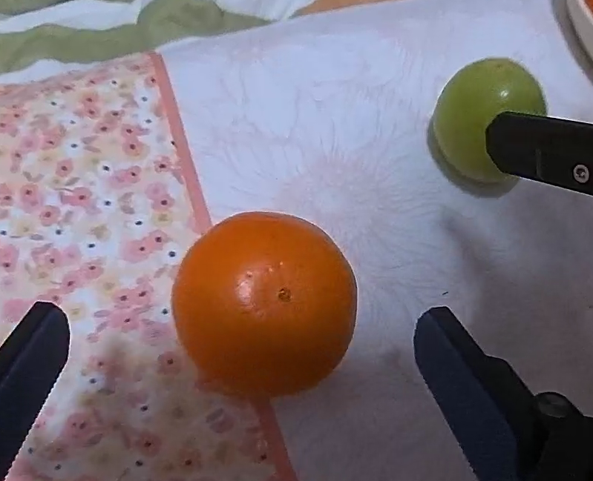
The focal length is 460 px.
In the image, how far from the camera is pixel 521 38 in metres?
0.250

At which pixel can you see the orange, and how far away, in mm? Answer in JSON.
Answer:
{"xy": [264, 303], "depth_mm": 123}

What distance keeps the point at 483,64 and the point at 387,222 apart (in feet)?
0.259

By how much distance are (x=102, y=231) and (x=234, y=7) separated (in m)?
0.357

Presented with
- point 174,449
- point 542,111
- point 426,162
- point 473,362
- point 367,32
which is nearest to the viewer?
point 473,362

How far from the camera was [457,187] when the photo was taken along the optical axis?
200mm

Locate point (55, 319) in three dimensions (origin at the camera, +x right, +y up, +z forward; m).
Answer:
(-0.059, -0.021, 0.101)

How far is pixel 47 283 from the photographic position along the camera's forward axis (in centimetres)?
15.9

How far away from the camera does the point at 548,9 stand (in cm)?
27.3

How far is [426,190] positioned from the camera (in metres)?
0.198

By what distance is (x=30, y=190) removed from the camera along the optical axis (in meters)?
0.171

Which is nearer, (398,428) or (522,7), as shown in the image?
(398,428)

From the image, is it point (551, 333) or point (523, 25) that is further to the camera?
point (523, 25)

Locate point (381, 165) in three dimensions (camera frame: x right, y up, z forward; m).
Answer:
(0.038, 0.033, 0.199)

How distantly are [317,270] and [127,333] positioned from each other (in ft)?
0.256

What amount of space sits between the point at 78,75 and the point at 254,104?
3.76 inches

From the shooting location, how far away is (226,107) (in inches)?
7.86

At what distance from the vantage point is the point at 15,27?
421mm
